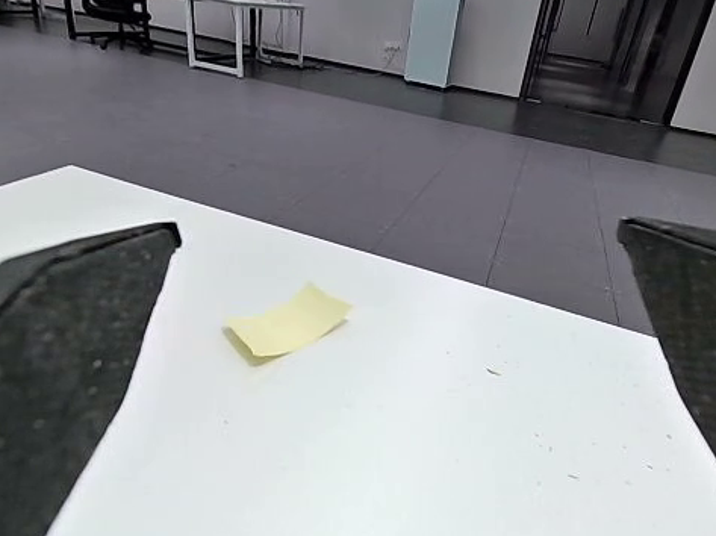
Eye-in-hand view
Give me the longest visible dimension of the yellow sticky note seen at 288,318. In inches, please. Around 3.5 in, longest side.
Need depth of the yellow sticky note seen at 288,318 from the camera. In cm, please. Maybe 36.2 cm.
